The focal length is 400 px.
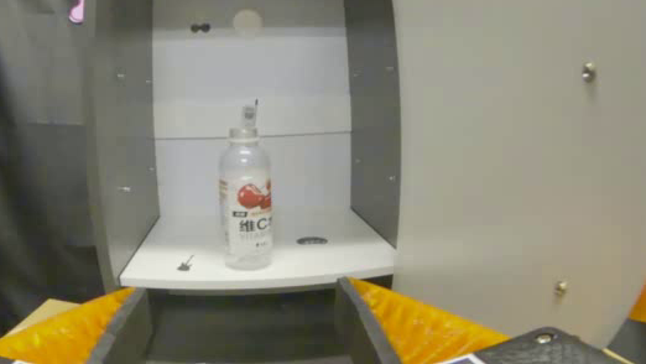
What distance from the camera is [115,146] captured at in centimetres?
44.7

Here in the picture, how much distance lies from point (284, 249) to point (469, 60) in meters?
0.40

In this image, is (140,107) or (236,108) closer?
(140,107)

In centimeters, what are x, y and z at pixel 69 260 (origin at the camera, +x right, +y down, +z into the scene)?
(-70.4, 31.1, 97.8)

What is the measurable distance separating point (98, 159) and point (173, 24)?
0.39 m

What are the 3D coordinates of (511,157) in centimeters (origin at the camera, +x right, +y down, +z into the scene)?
(14.4, -1.2, 27.9)

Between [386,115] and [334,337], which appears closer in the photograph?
[386,115]

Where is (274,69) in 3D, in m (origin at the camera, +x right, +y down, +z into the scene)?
(-0.087, -0.230, 0.686)

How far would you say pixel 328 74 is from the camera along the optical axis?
2.326ft

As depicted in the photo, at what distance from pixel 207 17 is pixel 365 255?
0.54m

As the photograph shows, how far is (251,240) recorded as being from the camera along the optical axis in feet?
1.67

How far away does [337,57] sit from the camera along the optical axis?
705mm

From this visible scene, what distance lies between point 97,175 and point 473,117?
39.0cm

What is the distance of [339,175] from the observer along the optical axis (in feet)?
2.50

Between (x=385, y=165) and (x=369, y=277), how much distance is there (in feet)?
0.61

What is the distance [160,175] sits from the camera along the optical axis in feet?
2.27

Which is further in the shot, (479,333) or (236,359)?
(236,359)

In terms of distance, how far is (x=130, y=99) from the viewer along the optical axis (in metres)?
0.51

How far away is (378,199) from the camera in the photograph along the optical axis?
62.0 centimetres

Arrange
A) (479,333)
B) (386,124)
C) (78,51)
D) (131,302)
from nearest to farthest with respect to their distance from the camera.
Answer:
(479,333), (131,302), (386,124), (78,51)

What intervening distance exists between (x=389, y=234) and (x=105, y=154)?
403mm

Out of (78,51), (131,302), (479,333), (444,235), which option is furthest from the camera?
(78,51)

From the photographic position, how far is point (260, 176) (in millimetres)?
487
